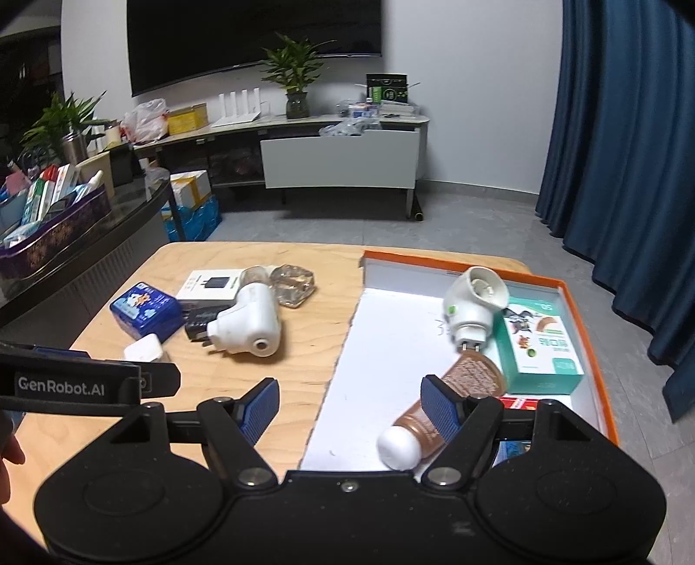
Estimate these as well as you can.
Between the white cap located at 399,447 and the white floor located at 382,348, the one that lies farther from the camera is the white floor.
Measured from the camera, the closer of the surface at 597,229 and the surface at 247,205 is the surface at 597,229.
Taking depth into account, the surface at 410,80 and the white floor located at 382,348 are 153.8 cm apart.
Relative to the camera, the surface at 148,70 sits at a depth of 118.5 cm.
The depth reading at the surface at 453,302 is 29.3 cm.
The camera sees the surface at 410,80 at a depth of 129.3 cm.
